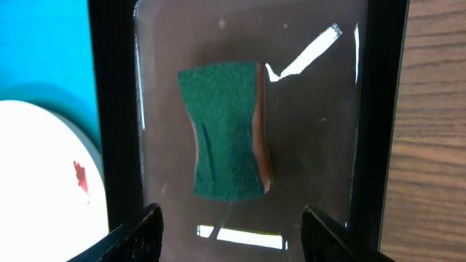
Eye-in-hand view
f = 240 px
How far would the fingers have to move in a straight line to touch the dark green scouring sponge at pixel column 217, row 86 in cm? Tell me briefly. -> I'd put it at 8.6 cm.
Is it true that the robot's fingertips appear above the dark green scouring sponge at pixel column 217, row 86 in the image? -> No.
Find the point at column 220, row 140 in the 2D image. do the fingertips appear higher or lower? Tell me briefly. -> In the 2D image, the fingertips appear lower than the point at column 220, row 140.
